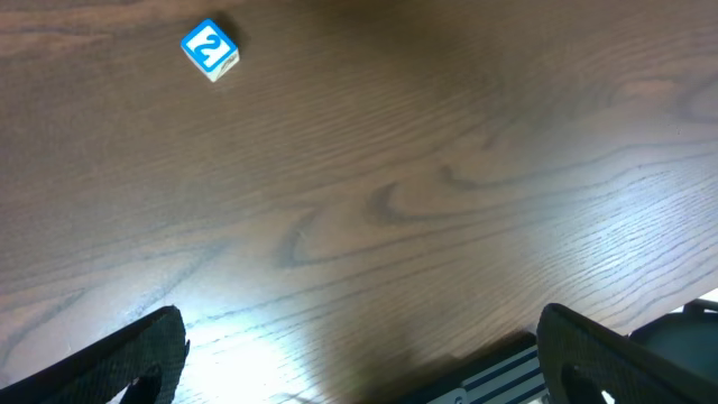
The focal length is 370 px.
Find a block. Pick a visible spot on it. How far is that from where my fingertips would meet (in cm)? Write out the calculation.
Where the fingertips would meet: at (355, 334), depth ≈ 9.5 cm
Block: at (210, 48), depth ≈ 26.7 cm
Ahead = object depth - fingertip depth = 26.7 - 9.5 = 17.2 cm
Right of the fingertips ≈ -10.7 cm
Down from the fingertips ≈ -14.7 cm
Distance = √(ahead² + right² + down²) = √(17.2² + (-10.7)² + (-14.7)²) = 25.0 cm
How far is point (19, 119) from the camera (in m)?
0.267
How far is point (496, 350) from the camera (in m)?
0.387
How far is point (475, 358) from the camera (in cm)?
38.2
